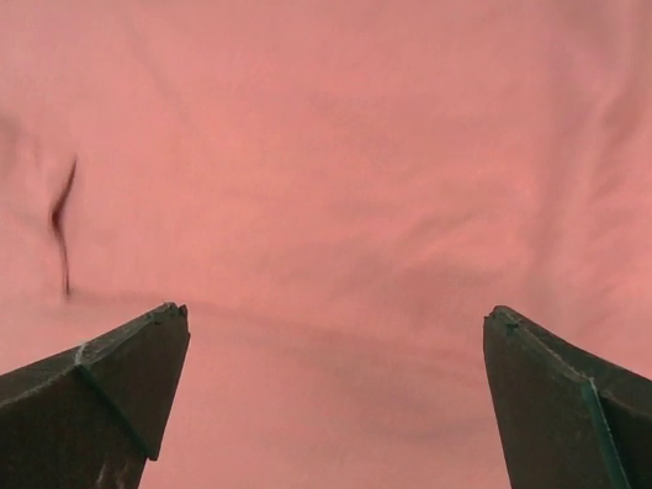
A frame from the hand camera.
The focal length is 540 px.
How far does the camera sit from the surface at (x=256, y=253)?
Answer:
304 millimetres.
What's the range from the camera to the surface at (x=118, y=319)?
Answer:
330 millimetres.
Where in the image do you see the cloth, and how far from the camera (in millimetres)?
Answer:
(x=354, y=163), 289 millimetres
